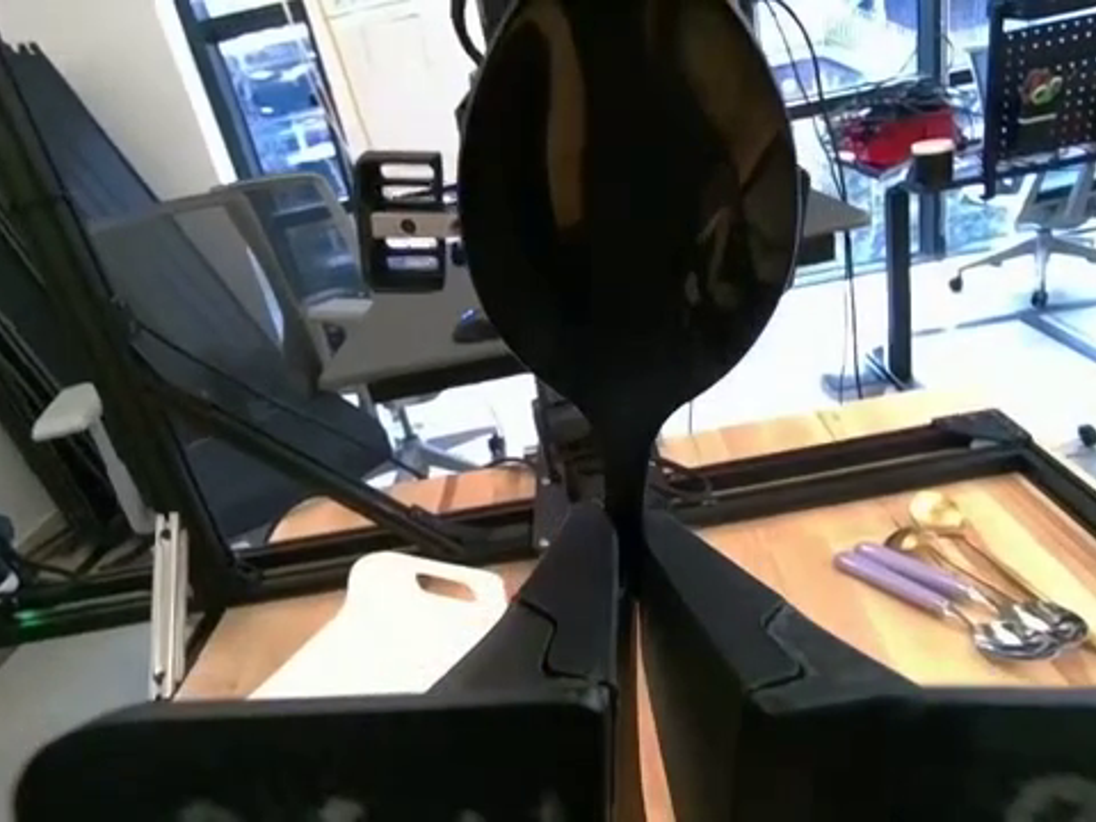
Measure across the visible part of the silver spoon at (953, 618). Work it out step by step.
Real span: about 14.3 cm
Edge pixels: (843, 572), (1047, 657)
Span in the image = sqrt((1047 - 843)^2 + (657 - 572)^2) = 221 px
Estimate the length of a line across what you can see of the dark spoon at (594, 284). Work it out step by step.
Real span: about 4.0 cm
Edge pixels: (476, 284), (786, 284)
Span in the image = 786 - 476 = 310 px
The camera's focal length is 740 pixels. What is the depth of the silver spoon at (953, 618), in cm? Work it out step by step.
Distance from the camera = focal length * real span / span in the image = 740 * 14.3 / 221 = 47.9 cm
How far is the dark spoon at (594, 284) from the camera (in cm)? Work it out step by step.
Distance from the camera = focal length * real span / span in the image = 740 * 4.0 / 310 = 9.5 cm
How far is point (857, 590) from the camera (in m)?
0.548
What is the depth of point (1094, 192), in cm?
294.1
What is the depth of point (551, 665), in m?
0.062
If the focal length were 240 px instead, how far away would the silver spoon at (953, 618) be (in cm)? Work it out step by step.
Distance from the camera = focal length * real span / span in the image = 240 * 14.3 / 221 = 15.5 cm
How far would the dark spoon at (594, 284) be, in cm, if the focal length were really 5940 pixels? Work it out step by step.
Distance from the camera = focal length * real span / span in the image = 5940 * 4.0 / 310 = 76.6 cm
